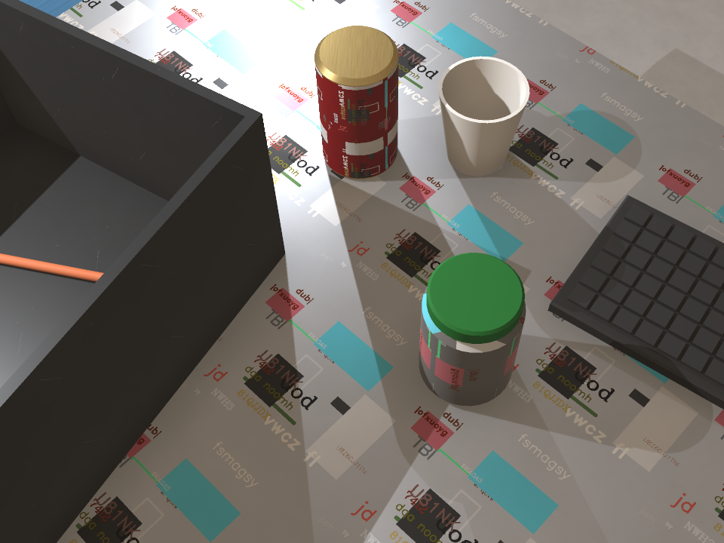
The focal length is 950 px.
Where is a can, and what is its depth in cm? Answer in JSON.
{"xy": [358, 100], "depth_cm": 73.7}
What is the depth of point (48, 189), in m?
0.822
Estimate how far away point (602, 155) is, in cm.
83.1
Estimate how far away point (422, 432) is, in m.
0.694
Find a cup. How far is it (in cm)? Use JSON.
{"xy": [481, 100], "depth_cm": 82.0}
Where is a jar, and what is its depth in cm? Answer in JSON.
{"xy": [470, 328], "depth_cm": 61.5}
